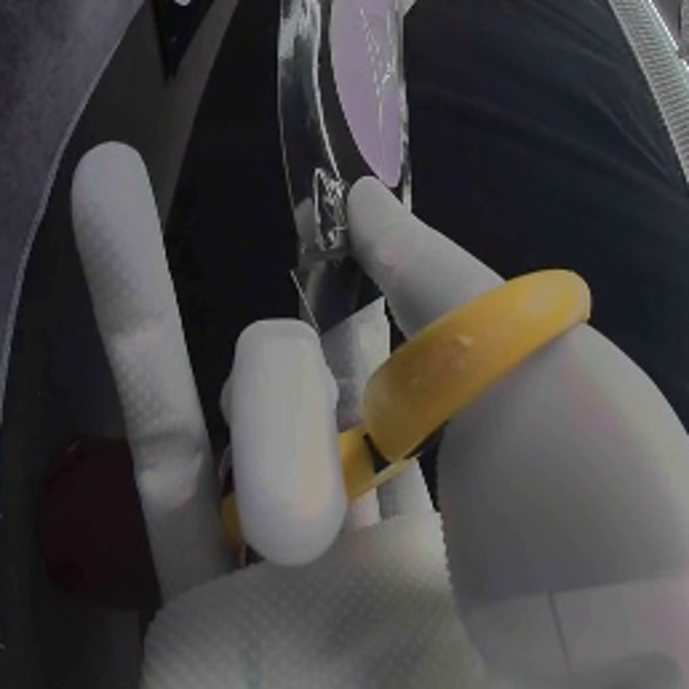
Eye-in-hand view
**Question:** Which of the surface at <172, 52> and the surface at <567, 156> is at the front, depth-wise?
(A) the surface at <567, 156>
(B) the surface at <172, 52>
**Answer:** B

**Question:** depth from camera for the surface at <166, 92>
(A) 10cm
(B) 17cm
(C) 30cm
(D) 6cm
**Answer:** C

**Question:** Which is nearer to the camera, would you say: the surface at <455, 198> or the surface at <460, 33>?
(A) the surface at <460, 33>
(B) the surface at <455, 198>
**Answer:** B

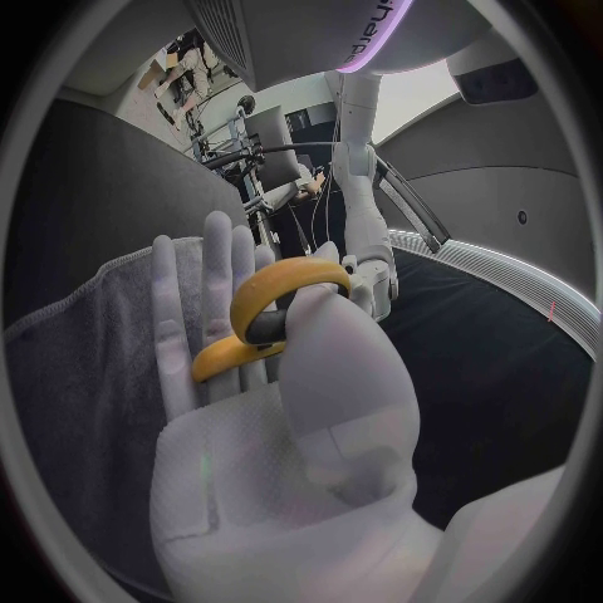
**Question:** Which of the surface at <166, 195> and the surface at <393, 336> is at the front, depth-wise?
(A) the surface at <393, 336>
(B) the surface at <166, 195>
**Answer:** B

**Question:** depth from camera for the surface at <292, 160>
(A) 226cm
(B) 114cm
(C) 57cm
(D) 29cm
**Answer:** B

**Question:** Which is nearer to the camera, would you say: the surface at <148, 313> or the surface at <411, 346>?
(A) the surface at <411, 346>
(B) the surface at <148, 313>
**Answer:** B

